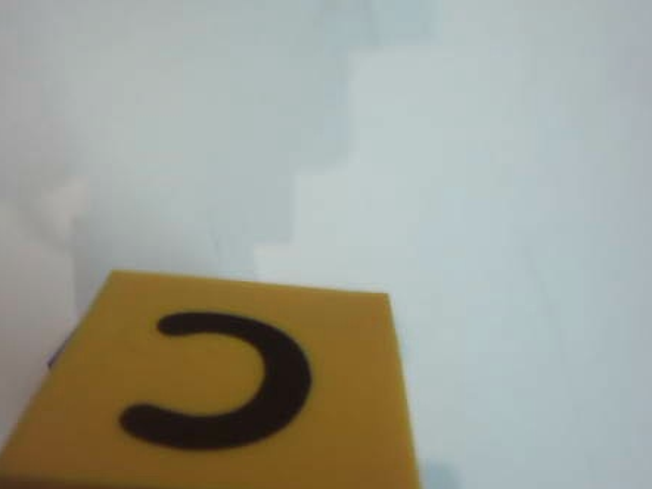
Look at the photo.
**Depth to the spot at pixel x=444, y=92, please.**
0.223 metres

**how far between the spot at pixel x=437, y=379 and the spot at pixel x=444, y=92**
0.094 metres

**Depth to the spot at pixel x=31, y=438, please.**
0.080 metres

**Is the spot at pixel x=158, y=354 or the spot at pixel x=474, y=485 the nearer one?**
the spot at pixel x=158, y=354

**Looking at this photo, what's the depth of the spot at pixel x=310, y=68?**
0.213 metres

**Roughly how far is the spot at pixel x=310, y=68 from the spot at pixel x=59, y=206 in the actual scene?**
0.088 metres

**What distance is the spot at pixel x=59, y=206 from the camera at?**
0.197 metres

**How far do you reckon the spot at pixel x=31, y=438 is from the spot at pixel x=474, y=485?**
0.180 metres

